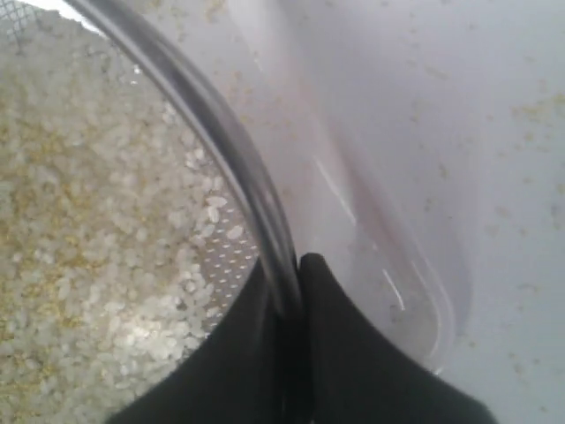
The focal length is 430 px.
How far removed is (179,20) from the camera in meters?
0.161

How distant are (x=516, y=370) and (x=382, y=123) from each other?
103mm

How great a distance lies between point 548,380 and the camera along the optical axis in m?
0.160

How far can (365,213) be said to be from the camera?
6.30 inches

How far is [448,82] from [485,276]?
7.0cm

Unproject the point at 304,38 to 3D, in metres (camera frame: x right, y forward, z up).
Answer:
(0.008, 0.154, 0.055)

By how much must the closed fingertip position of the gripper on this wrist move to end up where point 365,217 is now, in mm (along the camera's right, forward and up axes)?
(31, 40, 23)

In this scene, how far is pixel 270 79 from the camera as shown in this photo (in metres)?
0.159

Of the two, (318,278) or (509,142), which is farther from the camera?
(509,142)

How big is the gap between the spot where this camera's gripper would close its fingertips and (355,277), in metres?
0.052

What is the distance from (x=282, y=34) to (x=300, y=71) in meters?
0.015

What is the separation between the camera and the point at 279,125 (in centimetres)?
16.1

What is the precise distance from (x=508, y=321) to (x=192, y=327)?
113mm

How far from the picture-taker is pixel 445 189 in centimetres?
15.6

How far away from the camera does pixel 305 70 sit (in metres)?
0.156

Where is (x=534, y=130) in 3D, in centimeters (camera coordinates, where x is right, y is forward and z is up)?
(8.5, 14.8, 2.1)

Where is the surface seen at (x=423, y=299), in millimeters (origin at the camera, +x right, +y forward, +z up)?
(52, 161, -39)

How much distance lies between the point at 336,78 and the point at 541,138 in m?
0.072

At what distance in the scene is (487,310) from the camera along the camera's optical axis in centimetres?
16.0

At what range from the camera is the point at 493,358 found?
162 mm

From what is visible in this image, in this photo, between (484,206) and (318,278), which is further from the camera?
(484,206)

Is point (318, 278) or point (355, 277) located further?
point (355, 277)

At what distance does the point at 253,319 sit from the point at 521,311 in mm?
117

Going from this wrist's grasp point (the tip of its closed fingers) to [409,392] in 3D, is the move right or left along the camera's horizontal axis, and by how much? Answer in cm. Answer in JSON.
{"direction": "right", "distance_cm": 2.0}

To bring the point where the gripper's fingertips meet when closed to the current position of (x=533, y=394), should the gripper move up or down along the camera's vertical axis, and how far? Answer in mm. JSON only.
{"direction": "down", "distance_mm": 42}
